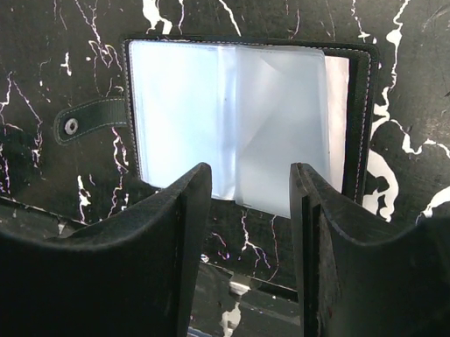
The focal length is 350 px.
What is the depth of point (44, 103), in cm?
25.6
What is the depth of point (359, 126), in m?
0.169
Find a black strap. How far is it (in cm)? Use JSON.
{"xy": [76, 122], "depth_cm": 20.5}
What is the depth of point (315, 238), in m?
0.098
